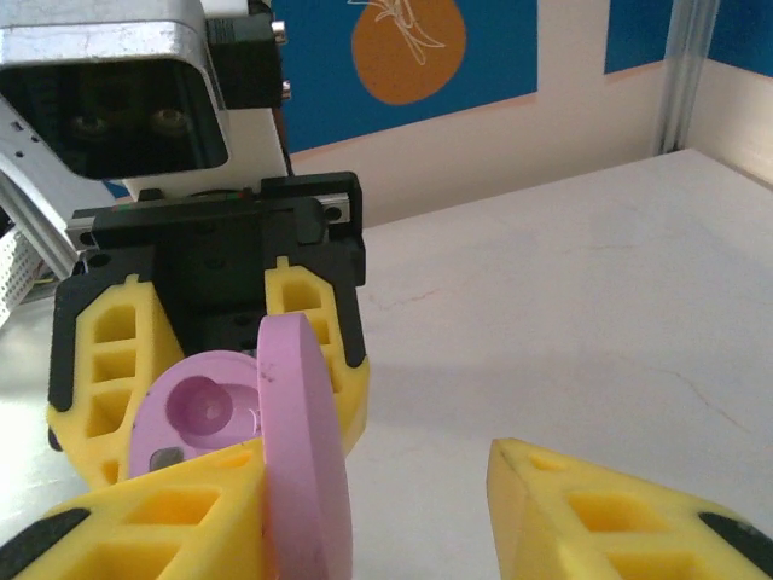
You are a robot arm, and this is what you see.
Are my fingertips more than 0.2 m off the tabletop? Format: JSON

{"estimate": true}

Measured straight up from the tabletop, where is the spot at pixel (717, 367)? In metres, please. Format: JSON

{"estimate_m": 0.000}

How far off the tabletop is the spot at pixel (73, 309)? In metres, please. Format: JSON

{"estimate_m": 0.319}

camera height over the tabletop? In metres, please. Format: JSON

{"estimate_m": 0.387}

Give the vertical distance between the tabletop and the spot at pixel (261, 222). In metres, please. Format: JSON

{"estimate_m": 0.318}

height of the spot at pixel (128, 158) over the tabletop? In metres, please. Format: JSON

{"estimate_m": 0.354}

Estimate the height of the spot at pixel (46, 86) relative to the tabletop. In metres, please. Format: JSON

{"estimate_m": 0.373}

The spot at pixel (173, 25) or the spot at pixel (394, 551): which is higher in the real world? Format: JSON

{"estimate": "spot at pixel (173, 25)"}

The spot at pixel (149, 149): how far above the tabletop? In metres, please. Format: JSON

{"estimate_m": 0.355}

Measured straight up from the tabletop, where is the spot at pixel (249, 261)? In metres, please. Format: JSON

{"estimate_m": 0.305}

